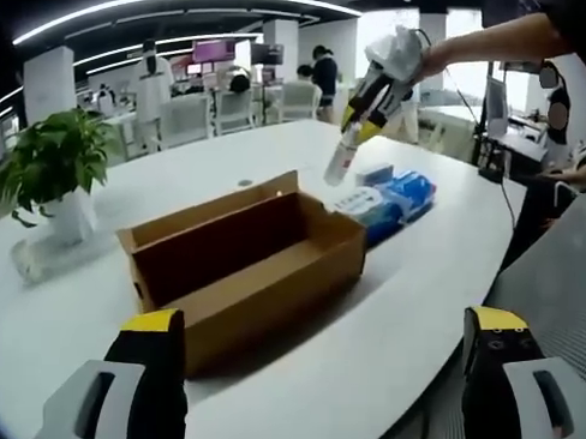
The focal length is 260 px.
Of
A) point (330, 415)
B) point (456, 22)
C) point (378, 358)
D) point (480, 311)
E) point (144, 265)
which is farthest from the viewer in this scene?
point (456, 22)

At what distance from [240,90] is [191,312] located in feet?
8.798

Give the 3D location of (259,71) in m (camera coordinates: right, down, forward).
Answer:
(-0.577, -2.320, 3.520)

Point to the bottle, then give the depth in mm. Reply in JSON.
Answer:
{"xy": [341, 160], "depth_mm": 419}

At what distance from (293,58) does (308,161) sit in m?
6.695

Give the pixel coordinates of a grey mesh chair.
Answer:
(580, 296)

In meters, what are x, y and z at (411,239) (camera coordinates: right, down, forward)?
(0.218, 0.039, 0.436)

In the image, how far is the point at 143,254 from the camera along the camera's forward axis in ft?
0.989

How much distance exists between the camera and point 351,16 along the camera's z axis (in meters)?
4.708

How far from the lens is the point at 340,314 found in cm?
31.6

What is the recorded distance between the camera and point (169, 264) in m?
0.329

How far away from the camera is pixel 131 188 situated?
0.689 m

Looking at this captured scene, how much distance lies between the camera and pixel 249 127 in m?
2.884

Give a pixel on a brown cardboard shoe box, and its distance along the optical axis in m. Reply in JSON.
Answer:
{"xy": [240, 264], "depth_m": 0.401}

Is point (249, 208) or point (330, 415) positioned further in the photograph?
point (249, 208)

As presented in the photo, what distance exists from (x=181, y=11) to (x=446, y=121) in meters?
5.387

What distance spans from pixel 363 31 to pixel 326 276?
6.557 m

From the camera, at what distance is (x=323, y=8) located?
4.663 metres

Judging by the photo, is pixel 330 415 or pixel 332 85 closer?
pixel 330 415

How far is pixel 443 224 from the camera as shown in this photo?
1.523 ft

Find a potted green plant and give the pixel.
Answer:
[51,168]

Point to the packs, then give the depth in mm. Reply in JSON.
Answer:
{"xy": [380, 210], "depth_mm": 419}
